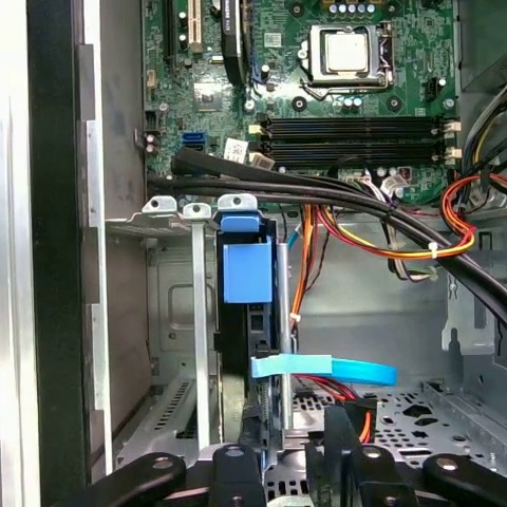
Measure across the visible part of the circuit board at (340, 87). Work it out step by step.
Real size ≈ 24.3 cm
Edge pixels: (145, 87), (454, 87)
Apparent size = 454 - 145 = 309 px
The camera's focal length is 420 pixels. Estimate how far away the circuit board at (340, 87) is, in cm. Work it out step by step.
Depth = focal length · real size / apparent size = 420 · 24.3 / 309 = 33.0 cm
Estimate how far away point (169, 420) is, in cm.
24.0
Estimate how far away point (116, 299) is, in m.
0.257
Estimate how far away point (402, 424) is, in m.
0.273
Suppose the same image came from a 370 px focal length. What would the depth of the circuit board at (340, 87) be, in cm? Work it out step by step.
Depth = focal length · real size / apparent size = 370 · 24.3 / 309 = 29.1 cm
